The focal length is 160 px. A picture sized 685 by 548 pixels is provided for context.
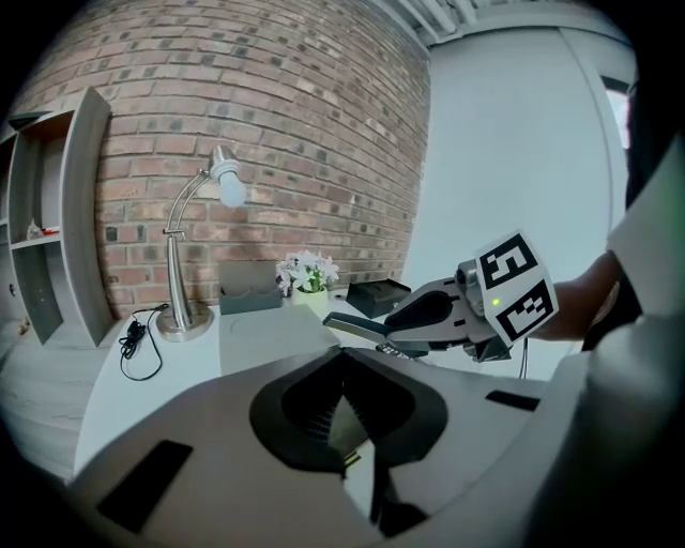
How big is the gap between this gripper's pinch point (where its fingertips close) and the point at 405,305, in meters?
0.137

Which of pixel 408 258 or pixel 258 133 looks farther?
pixel 408 258

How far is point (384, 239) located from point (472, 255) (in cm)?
48.3

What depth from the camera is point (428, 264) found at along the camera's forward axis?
2.993ft

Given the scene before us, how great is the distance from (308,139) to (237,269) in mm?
469

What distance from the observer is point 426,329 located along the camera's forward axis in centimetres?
16.7

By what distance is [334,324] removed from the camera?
21.3cm

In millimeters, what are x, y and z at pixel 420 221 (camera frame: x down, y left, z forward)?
(-316, -504, 934)

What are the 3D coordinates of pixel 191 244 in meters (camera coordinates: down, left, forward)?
(-0.074, 0.415, 0.354)

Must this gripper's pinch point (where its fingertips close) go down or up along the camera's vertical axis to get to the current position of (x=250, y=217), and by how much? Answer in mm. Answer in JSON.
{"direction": "up", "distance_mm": 213}

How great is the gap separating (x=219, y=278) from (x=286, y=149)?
43.0 centimetres

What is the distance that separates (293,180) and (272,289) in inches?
13.78

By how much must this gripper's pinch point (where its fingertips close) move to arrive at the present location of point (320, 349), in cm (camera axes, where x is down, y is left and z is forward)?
(10.7, 4.8, 20.0)

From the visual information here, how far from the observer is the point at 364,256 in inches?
30.60

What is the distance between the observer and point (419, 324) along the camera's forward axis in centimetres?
17.9

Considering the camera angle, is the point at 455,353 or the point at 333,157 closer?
the point at 455,353

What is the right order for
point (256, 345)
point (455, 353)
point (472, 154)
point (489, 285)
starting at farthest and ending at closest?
point (472, 154) → point (455, 353) → point (256, 345) → point (489, 285)

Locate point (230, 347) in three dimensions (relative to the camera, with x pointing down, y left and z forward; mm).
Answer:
(147, 210, 260)

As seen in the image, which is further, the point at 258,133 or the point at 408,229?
the point at 408,229

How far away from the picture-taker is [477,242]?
2.245 ft

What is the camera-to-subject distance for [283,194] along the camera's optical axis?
468mm

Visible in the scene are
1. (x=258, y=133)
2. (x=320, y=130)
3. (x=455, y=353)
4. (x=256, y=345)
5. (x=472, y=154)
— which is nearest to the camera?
(x=256, y=345)

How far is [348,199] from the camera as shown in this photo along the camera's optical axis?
61.8 centimetres

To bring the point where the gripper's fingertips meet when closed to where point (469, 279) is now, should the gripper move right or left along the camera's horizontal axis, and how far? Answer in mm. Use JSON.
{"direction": "right", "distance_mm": 134}

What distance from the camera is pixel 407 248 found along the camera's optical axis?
0.996 m

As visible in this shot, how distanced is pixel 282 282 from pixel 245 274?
111mm

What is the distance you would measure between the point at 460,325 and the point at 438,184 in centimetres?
99.9
